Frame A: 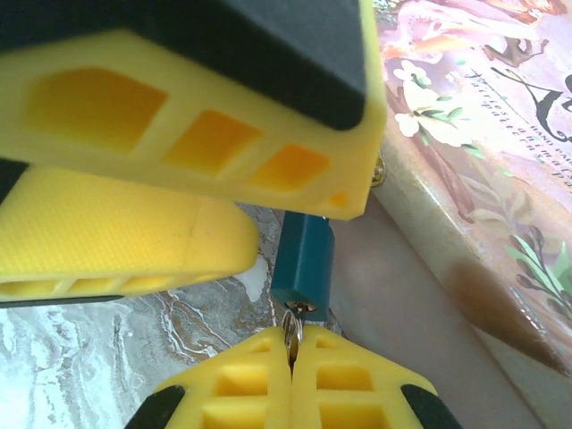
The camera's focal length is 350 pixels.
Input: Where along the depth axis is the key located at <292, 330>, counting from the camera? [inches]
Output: 3.5
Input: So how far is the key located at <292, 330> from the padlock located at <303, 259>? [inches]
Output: 0.7
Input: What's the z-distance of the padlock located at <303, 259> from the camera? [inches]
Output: 3.4
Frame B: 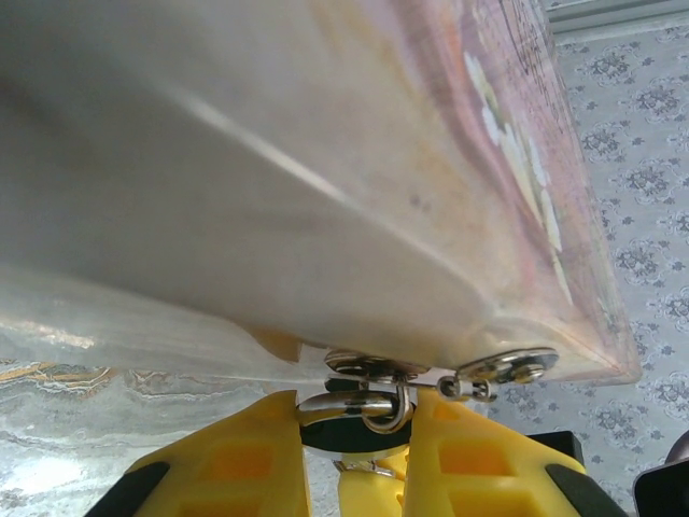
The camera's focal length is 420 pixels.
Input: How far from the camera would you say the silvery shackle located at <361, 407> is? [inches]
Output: 3.2
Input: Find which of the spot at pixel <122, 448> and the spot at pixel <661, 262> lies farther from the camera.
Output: spot at pixel <661, 262>
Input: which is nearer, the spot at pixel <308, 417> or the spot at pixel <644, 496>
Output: spot at pixel <308, 417>
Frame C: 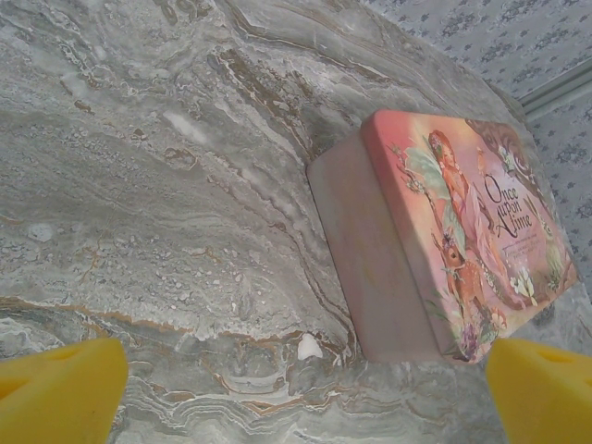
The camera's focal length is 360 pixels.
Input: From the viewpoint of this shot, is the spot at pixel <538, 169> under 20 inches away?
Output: No.
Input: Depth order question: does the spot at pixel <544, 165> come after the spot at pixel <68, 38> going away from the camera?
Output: Yes.
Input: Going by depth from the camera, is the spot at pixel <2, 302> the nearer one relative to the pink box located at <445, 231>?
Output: Yes.
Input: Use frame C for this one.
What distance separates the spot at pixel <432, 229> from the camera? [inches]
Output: 9.5
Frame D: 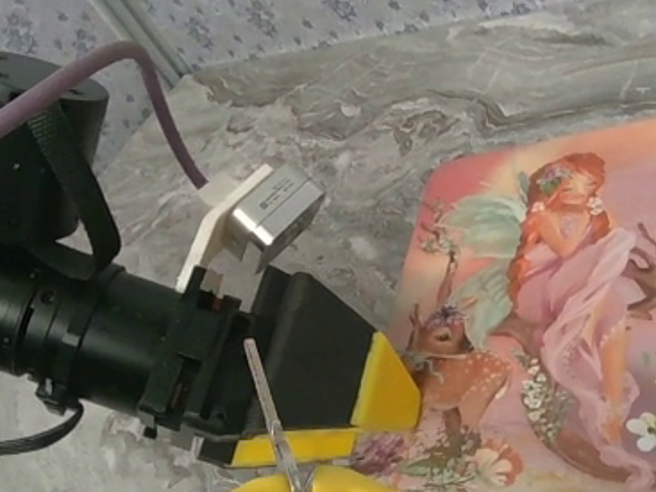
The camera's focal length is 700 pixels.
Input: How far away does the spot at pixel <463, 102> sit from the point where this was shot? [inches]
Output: 21.3
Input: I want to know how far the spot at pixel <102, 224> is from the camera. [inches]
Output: 10.3
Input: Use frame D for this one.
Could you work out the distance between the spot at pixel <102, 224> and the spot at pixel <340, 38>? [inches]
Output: 21.4
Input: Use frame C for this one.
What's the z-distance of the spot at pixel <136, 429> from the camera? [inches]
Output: 7.3
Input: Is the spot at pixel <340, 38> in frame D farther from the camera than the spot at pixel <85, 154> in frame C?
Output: Yes.
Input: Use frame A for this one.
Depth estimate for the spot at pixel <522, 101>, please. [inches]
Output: 4.6
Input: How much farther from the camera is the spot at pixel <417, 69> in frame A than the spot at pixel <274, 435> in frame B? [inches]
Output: 1.6
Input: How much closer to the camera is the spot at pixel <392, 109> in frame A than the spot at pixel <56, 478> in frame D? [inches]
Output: 15.2
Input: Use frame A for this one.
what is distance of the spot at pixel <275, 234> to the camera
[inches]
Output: 6.5
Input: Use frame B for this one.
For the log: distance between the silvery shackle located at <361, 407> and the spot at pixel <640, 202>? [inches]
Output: 26.5
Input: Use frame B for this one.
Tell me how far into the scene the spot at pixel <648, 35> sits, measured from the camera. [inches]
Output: 24.0
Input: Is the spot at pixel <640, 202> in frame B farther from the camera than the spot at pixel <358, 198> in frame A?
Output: Yes.
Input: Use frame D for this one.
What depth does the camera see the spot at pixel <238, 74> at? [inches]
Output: 31.3
